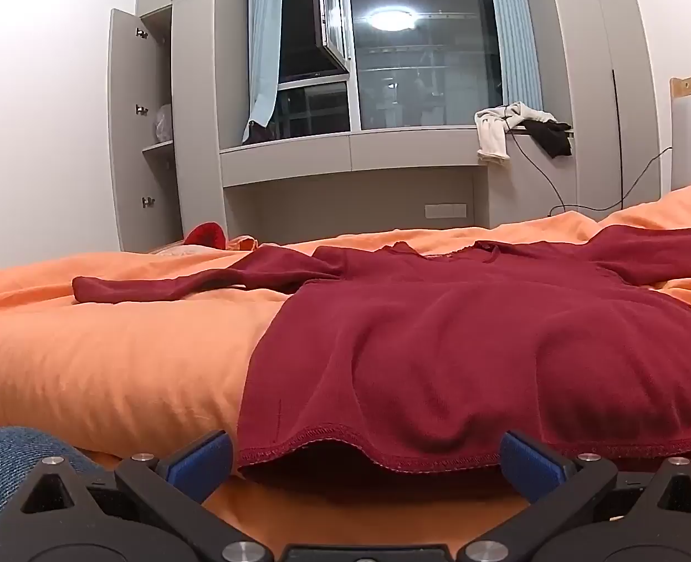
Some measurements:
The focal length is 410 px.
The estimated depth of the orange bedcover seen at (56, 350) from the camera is 0.297 meters.
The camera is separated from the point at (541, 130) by 1.811 meters.
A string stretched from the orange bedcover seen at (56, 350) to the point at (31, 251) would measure 1.625 meters.
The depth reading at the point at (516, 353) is 0.249 meters.
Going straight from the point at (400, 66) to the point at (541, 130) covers 1.306 meters.
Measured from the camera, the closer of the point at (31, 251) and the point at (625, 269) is the point at (625, 269).
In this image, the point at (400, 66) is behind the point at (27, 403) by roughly 2.405 meters.
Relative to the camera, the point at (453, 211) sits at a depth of 2.526 meters.
